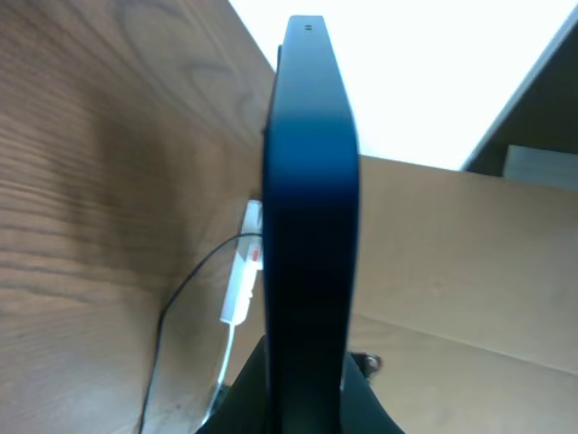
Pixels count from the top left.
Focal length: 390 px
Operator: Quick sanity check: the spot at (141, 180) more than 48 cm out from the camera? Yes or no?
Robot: no
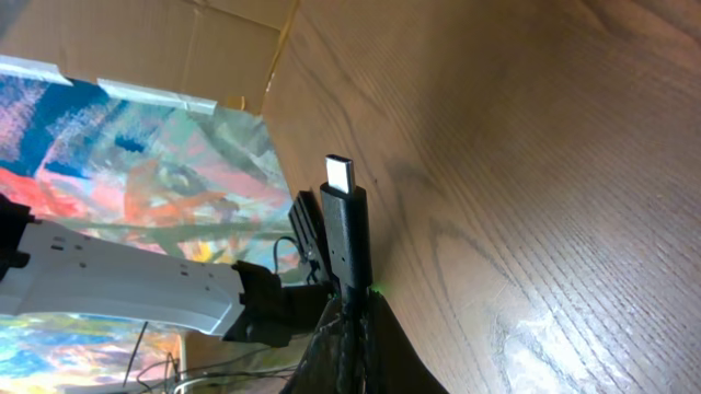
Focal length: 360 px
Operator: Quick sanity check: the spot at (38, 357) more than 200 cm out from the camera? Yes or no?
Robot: no
